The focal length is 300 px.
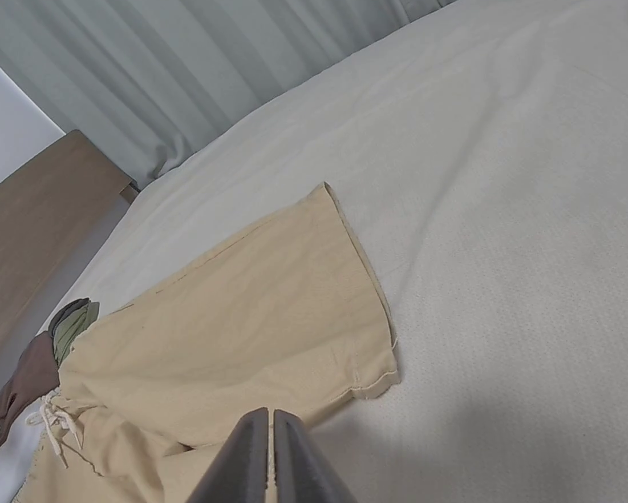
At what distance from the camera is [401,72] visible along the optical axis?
19.17 inches

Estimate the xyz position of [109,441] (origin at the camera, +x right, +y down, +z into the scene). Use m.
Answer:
(-0.194, 0.188, 0.214)

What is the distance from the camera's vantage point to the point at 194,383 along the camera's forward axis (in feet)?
0.554

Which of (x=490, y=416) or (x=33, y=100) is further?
(x=33, y=100)

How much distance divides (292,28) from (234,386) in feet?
3.640

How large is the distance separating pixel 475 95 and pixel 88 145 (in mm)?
1520

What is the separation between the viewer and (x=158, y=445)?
0.606 ft

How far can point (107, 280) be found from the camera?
60.2 cm

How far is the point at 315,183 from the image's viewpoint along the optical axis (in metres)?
0.354

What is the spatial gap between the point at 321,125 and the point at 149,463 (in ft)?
1.719

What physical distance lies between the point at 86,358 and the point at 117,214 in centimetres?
112.0

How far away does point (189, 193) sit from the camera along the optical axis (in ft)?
2.290

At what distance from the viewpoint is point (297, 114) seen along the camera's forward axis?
660 mm

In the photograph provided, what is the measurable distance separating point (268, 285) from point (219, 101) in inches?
41.94

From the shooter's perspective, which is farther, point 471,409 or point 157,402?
point 157,402

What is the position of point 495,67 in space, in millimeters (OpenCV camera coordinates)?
(243, -235, 324)

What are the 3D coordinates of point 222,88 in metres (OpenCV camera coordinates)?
(-0.338, -0.634, 1.021)

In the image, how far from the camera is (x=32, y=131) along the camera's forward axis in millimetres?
917

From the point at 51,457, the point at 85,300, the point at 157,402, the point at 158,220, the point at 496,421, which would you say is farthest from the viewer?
the point at 158,220

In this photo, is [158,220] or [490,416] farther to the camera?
[158,220]

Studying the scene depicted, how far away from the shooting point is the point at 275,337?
197 mm

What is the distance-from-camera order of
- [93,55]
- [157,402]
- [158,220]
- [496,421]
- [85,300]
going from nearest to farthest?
[496,421]
[157,402]
[85,300]
[158,220]
[93,55]

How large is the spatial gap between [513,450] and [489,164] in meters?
0.197
